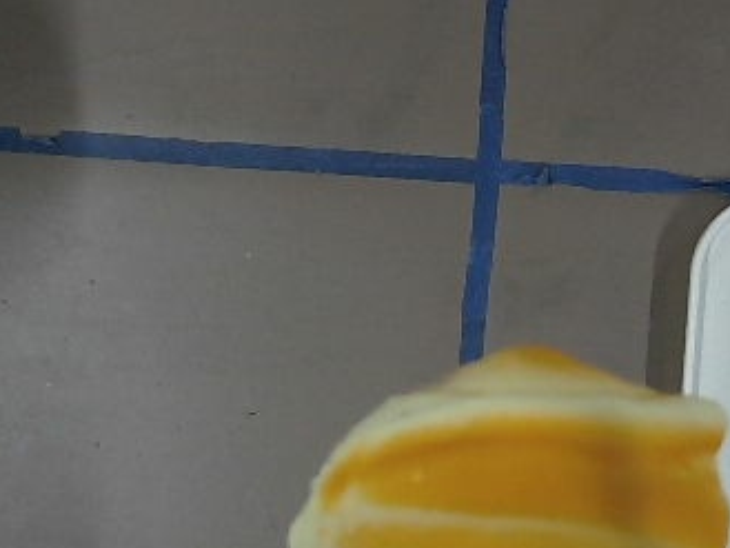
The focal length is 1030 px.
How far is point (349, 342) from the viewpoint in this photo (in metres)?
0.441

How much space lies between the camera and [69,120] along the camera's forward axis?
0.430 metres

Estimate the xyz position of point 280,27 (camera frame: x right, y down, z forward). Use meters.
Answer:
(-0.033, -0.098, 0.424)

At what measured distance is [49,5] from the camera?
0.423 meters

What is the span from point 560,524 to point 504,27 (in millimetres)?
322

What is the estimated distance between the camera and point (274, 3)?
16.63 inches

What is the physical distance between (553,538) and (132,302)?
334 millimetres

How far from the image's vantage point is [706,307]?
435mm

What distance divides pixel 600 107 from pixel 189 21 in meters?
0.169

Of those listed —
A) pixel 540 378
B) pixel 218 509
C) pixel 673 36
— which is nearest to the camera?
pixel 540 378

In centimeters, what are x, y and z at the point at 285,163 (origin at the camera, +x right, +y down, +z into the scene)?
(-3.3, -4.5, 43.1)

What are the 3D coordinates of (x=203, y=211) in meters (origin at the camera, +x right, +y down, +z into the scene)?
(-0.067, -0.025, 0.434)

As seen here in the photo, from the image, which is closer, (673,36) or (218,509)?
(673,36)

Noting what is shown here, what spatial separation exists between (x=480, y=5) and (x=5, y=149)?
20.0 centimetres

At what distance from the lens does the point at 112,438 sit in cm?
44.8

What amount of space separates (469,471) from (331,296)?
0.302 meters

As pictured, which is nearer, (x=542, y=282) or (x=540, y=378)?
(x=540, y=378)

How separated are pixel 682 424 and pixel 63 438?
0.360m

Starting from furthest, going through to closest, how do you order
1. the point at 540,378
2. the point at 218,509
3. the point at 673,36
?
the point at 218,509 > the point at 673,36 > the point at 540,378

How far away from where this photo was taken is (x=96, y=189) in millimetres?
433

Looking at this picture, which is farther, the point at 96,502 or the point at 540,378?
the point at 96,502

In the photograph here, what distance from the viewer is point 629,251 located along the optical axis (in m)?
0.434

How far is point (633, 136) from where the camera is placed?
0.428m
